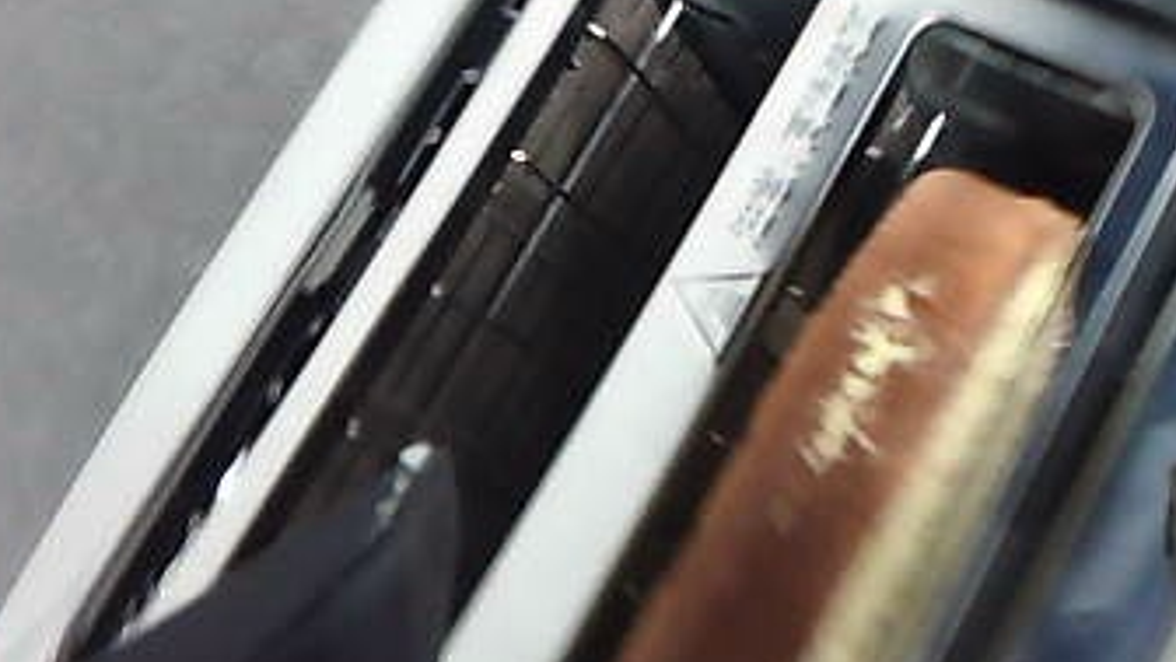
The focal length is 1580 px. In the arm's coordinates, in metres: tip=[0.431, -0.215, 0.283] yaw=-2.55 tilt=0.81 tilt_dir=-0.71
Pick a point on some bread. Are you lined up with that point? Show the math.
Bread: pixel (827, 565)
Spot straight below the gripper: (990, 631)
Offset right in the picture ≈ -0.011 m
Offset up in the picture ≈ 0.002 m
Picture right, in the arm's axes = (cos(yaw), sin(yaw)) = (cos(-2.55), sin(-2.55)) = (-0.830, -0.558)
Picture up, in the arm's axes = (-sin(yaw), cos(yaw)) = (0.558, -0.830)
Move = offset right × picture right + offset up × picture up = -0.011 × (-0.830, -0.558) + 0.002 × (0.558, -0.830) = (0.010, 0.004) m
Goal = tip + move = (0.431, -0.215) + (0.010, 0.004) = (0.441, -0.211) m
Length of the move = √(0.010² + 0.004²) = 0.011 m
Lined up (within 0.02 m)? 0.011 < 0.02, so yes
